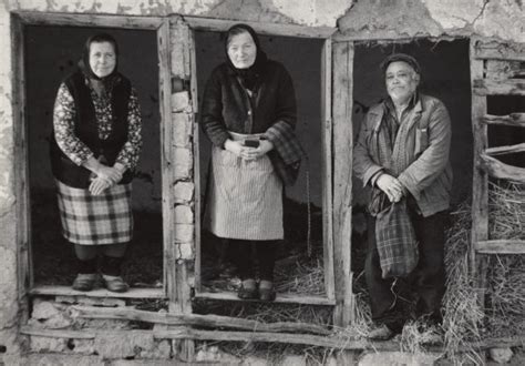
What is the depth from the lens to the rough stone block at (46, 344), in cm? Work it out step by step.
Opposite edges: (29, 343), (66, 346)
True span across the line of sight ≈ 27.5 cm
Span in the image = √((66 - 29)² + (346 - 343)²) = 37 px
Focal length ≈ 750 px
Distance from the camera = focal length · true span / span in the image = 750 · 27.5 / 37 = 557.4 cm
